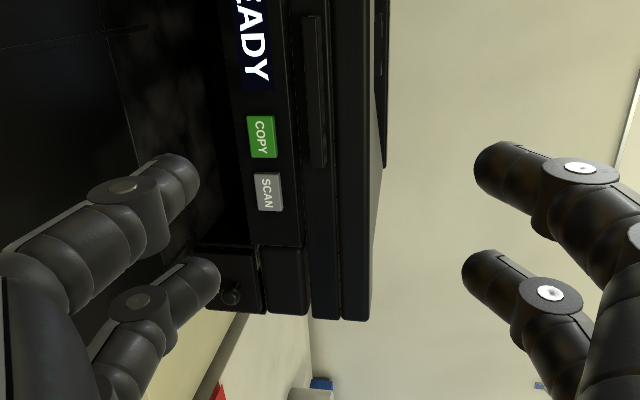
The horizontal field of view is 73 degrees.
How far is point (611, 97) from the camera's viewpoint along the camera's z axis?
78.1 cm

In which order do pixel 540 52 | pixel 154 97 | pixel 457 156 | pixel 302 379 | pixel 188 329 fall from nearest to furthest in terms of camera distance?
pixel 154 97 < pixel 188 329 < pixel 540 52 < pixel 457 156 < pixel 302 379

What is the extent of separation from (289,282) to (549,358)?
11.35 inches

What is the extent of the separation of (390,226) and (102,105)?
31.34 inches

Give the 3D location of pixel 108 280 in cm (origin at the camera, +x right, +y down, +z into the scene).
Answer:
(-4.5, 1.7, 9.2)

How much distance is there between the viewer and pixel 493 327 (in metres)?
1.057

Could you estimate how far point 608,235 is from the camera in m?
0.080

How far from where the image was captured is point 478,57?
790 millimetres

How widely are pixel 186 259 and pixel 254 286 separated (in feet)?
0.790

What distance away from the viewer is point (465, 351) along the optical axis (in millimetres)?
1107

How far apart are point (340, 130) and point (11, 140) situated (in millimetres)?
192

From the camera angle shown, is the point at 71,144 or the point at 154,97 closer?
the point at 71,144

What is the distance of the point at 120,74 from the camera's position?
262 millimetres

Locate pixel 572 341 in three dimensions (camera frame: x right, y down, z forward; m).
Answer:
(0.060, 0.033, 0.102)

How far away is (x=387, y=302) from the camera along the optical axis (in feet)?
3.546

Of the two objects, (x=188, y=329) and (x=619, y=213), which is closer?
(x=619, y=213)

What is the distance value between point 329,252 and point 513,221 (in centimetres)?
69.8

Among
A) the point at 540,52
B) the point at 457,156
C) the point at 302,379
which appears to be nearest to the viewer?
the point at 540,52

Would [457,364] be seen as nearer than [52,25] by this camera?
No

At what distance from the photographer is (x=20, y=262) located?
76 mm

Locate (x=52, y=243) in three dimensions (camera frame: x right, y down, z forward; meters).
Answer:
(-0.051, 0.008, 0.083)

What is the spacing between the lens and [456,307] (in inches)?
41.34

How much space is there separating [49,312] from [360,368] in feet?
4.041
